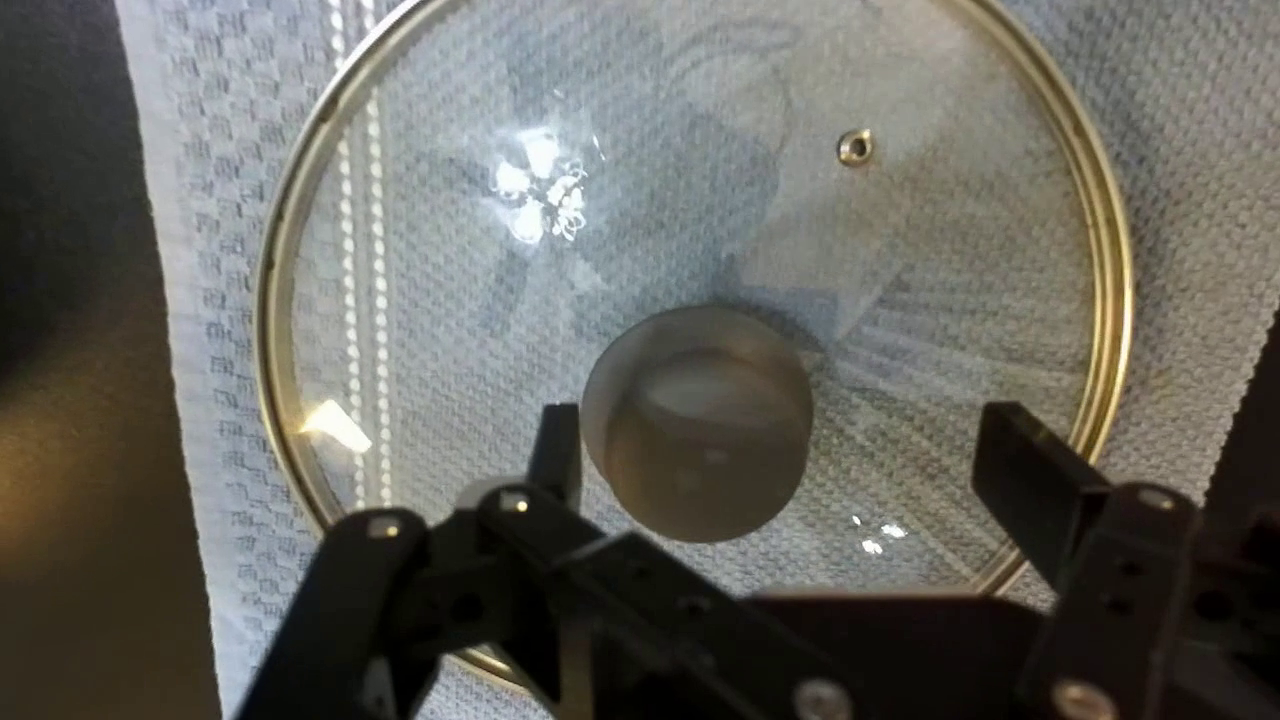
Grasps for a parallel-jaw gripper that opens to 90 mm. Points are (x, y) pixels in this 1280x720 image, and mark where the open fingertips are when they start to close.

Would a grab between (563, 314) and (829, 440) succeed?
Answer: Yes

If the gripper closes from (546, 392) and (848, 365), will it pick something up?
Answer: Yes

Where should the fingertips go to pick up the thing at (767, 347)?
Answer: [[559, 416], [842, 364]]

